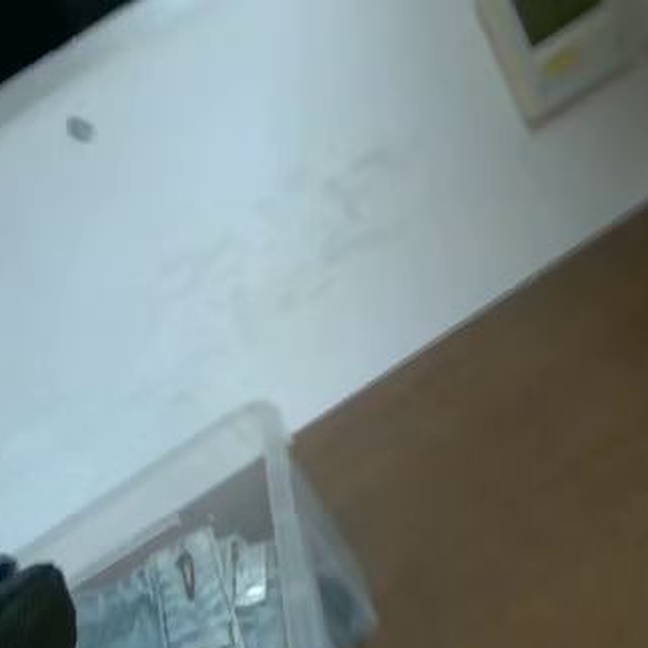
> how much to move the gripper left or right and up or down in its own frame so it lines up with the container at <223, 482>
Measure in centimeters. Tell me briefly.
It's 10.8 centimetres left and 18.6 centimetres down.
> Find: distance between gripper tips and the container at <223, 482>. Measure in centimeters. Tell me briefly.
The container at <223, 482> sits 36.1 centimetres from the gripper's fingertips.
